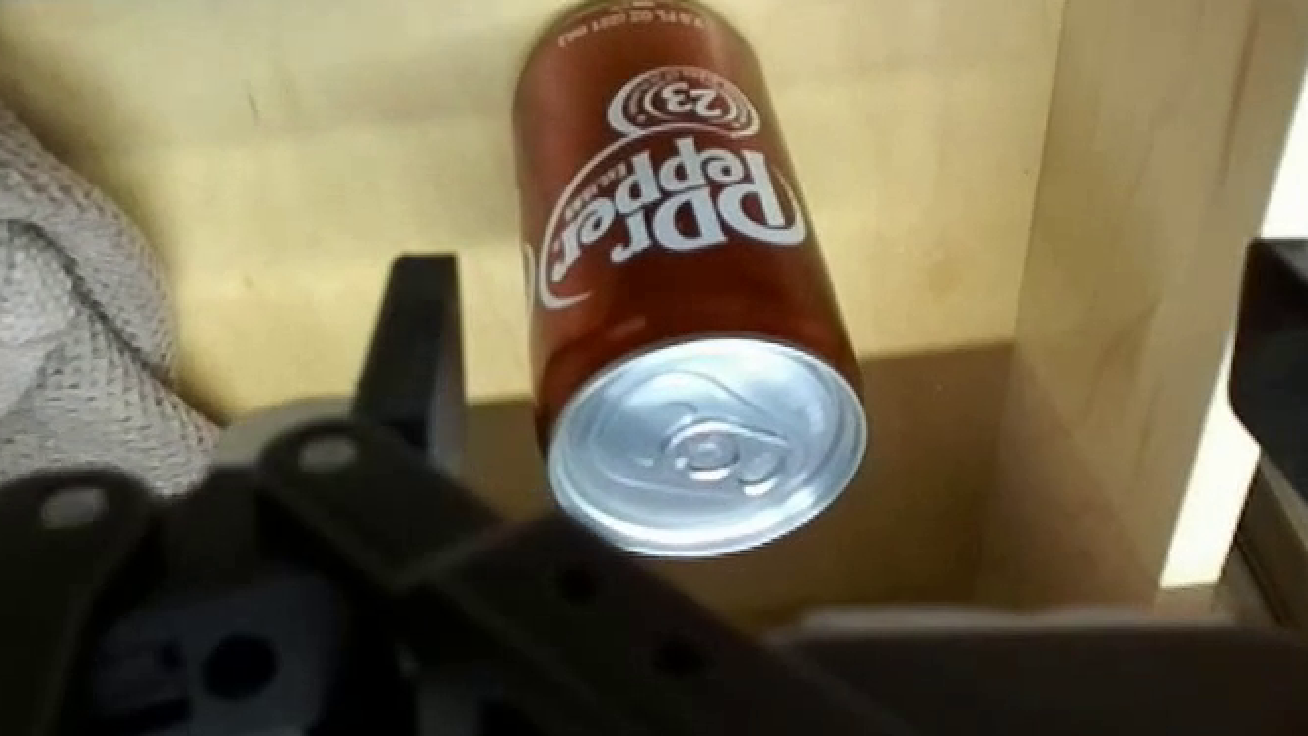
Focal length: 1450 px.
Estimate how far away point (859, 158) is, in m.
0.34
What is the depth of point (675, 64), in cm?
28.4
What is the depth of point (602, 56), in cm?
28.9
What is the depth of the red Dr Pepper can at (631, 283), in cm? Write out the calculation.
True size ≈ 5.1 cm
Edges: (531, 307), (813, 240)
Size in pixels = √((813 − 531)² + (307 − 240)²) = 290 px
Distance from the camera = focal length × true size / size in pixels = 1450 × 5.1 / 290 = 25.5 cm
